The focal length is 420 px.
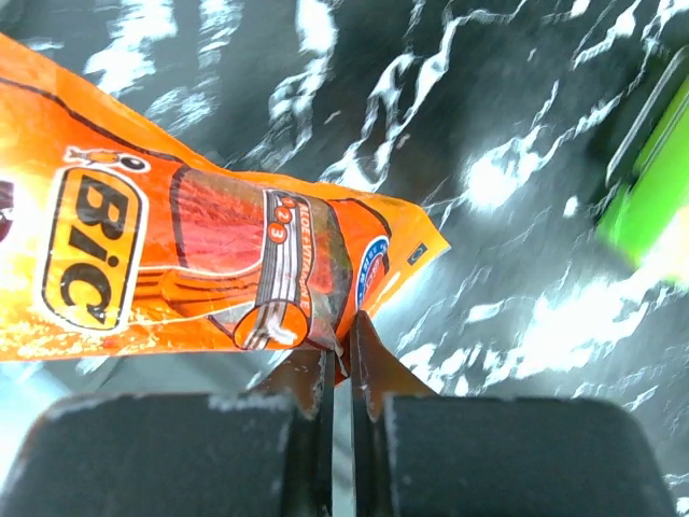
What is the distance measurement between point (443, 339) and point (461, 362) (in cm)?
1.9

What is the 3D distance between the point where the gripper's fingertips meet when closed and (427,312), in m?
0.115

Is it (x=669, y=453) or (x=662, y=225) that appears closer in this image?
(x=662, y=225)

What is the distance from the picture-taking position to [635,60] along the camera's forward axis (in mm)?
189

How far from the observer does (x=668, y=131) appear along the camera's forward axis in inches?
6.77

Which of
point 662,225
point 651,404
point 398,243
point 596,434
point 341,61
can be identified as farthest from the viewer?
point 651,404

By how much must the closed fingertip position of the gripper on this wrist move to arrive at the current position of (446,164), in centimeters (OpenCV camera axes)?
(5.3, -7.1, 7.3)

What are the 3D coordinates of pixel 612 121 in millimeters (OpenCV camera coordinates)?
(126, -68, 199)

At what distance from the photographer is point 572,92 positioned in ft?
0.652

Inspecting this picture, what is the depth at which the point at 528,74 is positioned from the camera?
201 millimetres

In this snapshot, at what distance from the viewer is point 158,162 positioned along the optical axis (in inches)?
3.45

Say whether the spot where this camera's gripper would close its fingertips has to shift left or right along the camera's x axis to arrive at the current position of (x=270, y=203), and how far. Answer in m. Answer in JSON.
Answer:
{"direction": "left", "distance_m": 0.017}

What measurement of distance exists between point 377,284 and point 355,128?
0.124 m

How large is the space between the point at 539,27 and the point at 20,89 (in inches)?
8.06

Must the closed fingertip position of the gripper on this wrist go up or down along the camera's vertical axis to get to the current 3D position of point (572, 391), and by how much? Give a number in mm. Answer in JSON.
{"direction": "down", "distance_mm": 57}

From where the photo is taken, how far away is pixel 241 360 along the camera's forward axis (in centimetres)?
30.8

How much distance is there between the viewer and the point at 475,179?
221 mm

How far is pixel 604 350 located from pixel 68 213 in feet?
0.853

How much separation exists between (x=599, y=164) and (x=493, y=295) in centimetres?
8.6

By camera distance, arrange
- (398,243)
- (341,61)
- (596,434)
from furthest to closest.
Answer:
(341,61) > (398,243) > (596,434)

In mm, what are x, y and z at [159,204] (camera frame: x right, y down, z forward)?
(-38, -12, 84)

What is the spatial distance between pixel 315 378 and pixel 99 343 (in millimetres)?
43

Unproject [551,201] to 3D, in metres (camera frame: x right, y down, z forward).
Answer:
(0.105, -0.032, 0.217)

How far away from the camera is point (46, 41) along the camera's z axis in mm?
248

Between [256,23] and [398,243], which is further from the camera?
[256,23]

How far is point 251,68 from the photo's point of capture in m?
0.228

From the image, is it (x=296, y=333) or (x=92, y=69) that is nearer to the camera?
(x=296, y=333)
